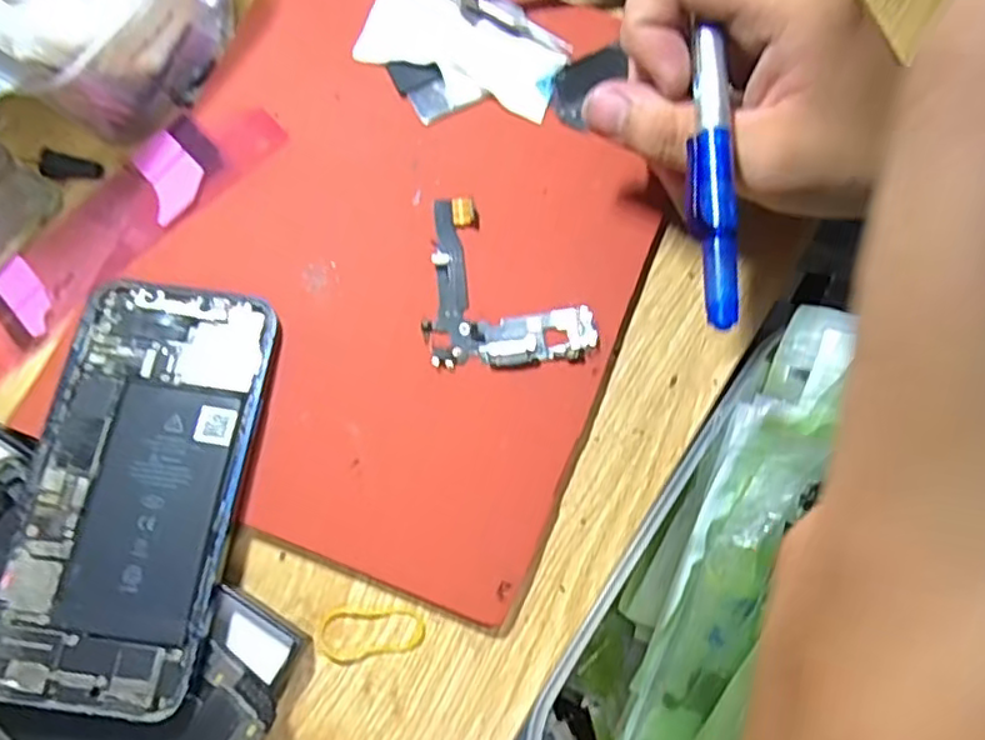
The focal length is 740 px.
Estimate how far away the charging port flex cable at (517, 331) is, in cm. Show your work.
Opposite edges: (420, 330), (598, 331)
Physical span across the view ~ 6.9 cm
Span in the image = sqrt((598 - 420)**2 + (331 - 330)**2) = 178 px
Distance = focal length * physical span / span in the image = 740 * 6.9 / 178 = 28.7 cm
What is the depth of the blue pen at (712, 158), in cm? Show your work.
Opposite edges: (708, 22), (714, 327)
Physical span across the view ~ 9.8 cm
Span in the image = sqrt((714 - 708)**2 + (327 - 22)**2) = 305 px
Distance = focal length * physical span / span in the image = 740 * 9.8 / 305 = 23.8 cm
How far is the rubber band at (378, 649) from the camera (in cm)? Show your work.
Opposite edges: (316, 636), (426, 633)
Physical span across the view ~ 3.9 cm
Span in the image = sqrt((426 - 316)**2 + (636 - 633)**2) = 110 px
Distance = focal length * physical span / span in the image = 740 * 3.9 / 110 = 26.2 cm
